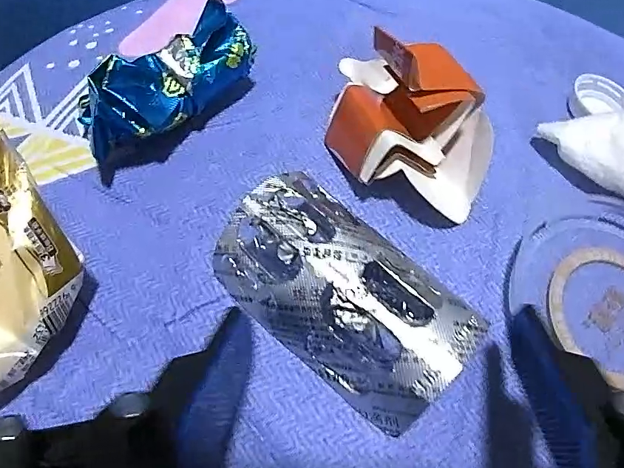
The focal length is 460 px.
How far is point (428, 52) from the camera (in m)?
0.165
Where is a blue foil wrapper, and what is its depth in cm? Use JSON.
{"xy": [149, 95], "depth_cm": 14.2}
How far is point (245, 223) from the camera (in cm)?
12.4
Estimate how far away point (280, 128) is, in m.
0.174
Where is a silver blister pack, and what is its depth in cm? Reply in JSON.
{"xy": [350, 305], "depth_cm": 11.1}
